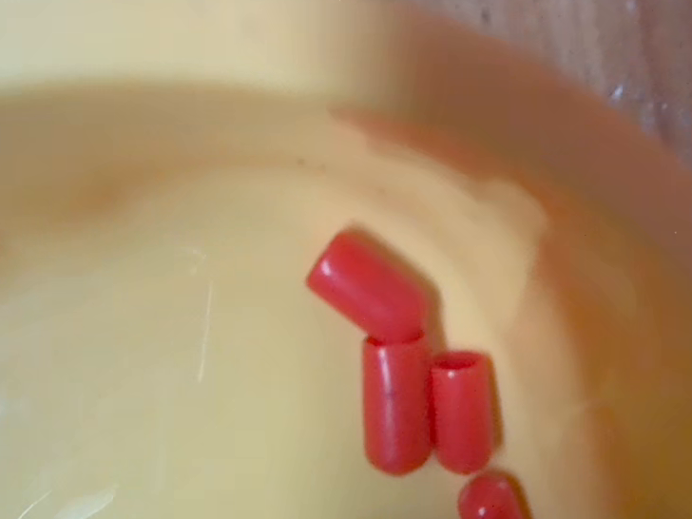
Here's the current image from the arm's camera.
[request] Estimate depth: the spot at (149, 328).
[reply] 9.9 cm
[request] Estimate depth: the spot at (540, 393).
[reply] 10.5 cm
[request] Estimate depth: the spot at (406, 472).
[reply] 10.4 cm
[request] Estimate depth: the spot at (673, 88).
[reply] 10.4 cm
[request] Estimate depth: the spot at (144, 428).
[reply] 10.2 cm
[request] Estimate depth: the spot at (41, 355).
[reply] 9.8 cm
